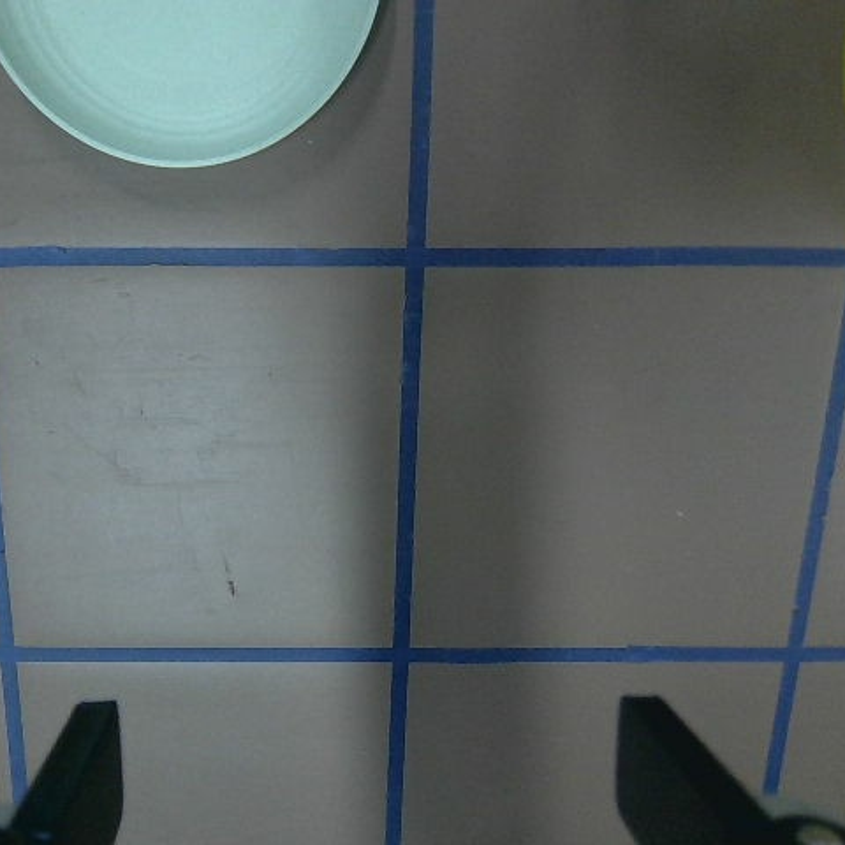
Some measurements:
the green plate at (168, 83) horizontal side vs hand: left
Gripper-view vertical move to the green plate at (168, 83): up
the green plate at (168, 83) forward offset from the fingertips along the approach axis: 0.28 m
